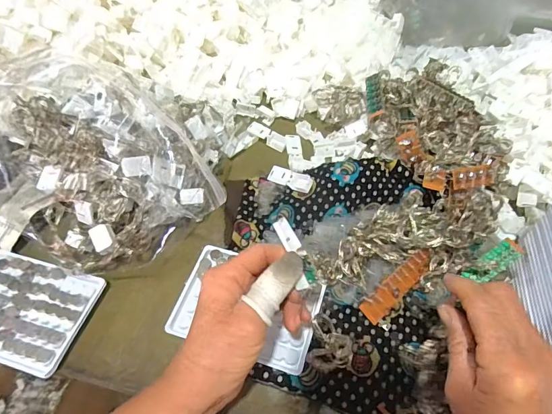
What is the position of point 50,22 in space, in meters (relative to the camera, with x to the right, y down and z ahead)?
(-0.282, -0.231, 0.491)

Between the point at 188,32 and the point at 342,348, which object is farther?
the point at 188,32

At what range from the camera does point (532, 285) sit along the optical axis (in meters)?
0.356

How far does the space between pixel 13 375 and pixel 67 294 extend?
2.469 ft

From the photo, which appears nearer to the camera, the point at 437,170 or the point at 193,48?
the point at 437,170

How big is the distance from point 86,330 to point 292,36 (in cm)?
48.5

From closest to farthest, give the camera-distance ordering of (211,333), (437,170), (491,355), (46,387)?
(491,355), (211,333), (437,170), (46,387)

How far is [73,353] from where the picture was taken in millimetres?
351

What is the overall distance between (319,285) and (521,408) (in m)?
0.195

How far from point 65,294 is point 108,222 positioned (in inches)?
3.10

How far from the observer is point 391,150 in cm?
45.8

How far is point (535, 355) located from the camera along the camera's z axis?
21.8cm

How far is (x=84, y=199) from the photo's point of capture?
38.3 centimetres

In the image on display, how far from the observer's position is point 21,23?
467 millimetres

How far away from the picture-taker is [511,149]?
1.445ft

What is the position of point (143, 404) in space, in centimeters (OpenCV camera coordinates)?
(-8.6, 12.9, 25.2)

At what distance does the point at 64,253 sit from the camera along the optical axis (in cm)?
38.0

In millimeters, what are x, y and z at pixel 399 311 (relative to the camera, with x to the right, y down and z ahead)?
(119, 100, 366)

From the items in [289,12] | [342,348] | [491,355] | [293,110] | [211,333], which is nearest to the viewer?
[491,355]

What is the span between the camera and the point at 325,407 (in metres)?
0.320

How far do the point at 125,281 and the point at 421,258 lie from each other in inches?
11.85

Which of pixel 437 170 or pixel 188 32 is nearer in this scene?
pixel 437 170

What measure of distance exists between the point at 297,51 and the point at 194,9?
16.0 centimetres
